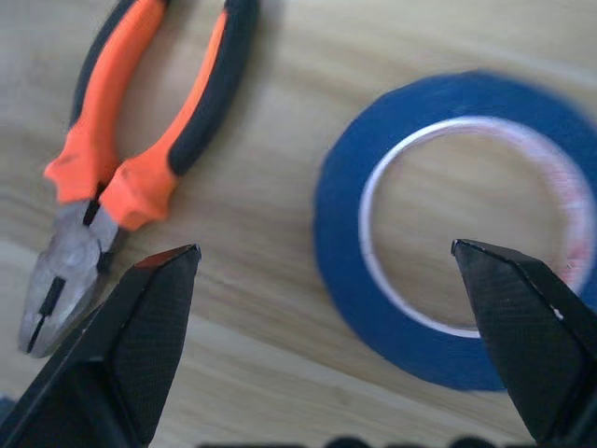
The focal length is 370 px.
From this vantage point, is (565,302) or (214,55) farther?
(214,55)

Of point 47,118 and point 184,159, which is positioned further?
point 47,118

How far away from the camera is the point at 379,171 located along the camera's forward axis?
13.9cm

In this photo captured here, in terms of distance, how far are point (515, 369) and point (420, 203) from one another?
0.258ft

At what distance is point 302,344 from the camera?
14.3cm

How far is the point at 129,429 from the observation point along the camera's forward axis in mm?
63

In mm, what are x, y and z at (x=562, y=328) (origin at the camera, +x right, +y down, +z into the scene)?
(47, 18, 63)

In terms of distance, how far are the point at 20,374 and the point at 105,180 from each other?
86mm

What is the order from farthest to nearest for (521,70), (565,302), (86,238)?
(521,70) → (86,238) → (565,302)

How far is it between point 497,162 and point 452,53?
1.91 inches

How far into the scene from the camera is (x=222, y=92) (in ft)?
0.440

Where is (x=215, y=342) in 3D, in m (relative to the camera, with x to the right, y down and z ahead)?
(-0.030, 0.046, 0.144)

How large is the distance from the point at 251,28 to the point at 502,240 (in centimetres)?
12.8

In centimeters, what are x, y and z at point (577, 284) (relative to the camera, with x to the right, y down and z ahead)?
(10.6, 2.2, 13.4)

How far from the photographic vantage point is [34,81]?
155 millimetres

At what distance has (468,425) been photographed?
0.137m

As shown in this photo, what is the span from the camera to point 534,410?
2.77 inches

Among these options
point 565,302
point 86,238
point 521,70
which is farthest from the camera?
point 521,70

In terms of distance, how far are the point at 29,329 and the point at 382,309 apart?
0.128m

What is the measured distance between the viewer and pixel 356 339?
0.142 m

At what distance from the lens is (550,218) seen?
14.1cm

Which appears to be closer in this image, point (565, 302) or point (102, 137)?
point (565, 302)
